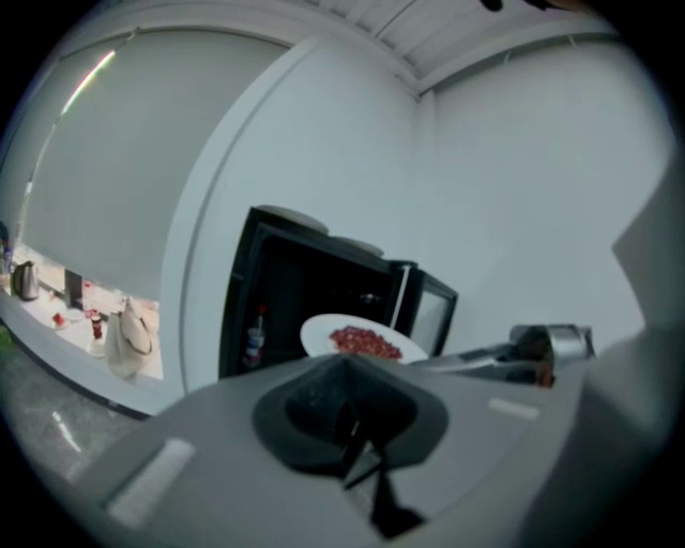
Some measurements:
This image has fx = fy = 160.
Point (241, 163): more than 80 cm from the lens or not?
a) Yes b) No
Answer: b)
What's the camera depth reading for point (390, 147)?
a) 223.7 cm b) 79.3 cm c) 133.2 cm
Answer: b)
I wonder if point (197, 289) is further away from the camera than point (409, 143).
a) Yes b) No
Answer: b)
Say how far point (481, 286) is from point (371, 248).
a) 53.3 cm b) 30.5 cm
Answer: a)
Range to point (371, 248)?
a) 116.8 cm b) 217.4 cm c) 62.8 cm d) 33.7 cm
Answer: d)
